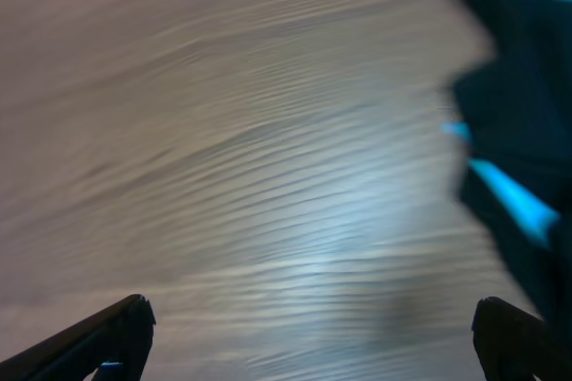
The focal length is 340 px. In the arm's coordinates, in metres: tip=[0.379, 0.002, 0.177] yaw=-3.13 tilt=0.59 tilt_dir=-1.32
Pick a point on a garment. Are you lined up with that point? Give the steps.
Garment: pixel (556, 101)
Going straight down, the gripper lands at: (350, 264)
Error right in the picture ≈ 0.146 m
Error up in the picture ≈ 0.115 m
Picture right, in the arm's axes = (cos(yaw), sin(yaw)) = (cos(-3.13), sin(-3.13)) = (-1.000, -0.012)
Picture up, in the arm's axes = (-sin(yaw), cos(yaw)) = (0.012, -1.000)
Move = error right × picture right + error up × picture up = 0.146 × (-1.000, -0.012) + 0.115 × (0.012, -1.000) = (-0.145, -0.117) m
New position = tip + move = (0.379, 0.002) + (-0.145, -0.117) = (0.234, -0.115) m
Length of the move = √((-0.145)² + (-0.117)²) = 0.186 m
Lined up (within 0.02 m)? 0.186 ≥ 0.02, so no
